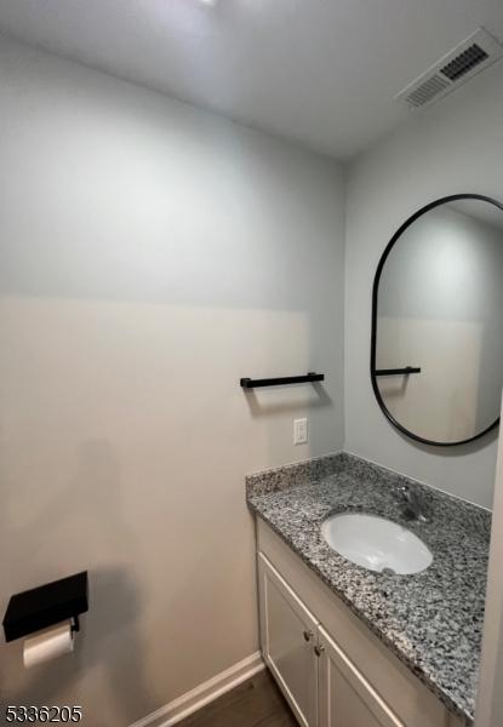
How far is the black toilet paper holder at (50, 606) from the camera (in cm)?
89.8
